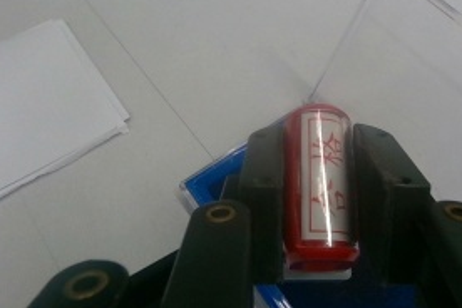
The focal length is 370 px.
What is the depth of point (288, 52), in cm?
24.6
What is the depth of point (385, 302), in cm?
16.0
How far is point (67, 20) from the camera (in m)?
0.252
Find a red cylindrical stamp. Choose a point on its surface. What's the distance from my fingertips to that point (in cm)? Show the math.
Where the fingertips would meet: pixel (314, 156), depth ≈ 11.2 cm
Red cylindrical stamp: pixel (318, 240), depth ≈ 8.4 cm
Ahead = object depth - fingertip depth = 8.4 - 11.2 = -2.8 cm
Right of the fingertips ≈ -0.1 cm
Down from the fingertips ≈ 1.8 cm
Distance = sqrt(ahead^2 + right^2 + down^2) = sqrt((-2.8)^2 + (-0.1)^2 + 1.8^2) = 3.3 cm
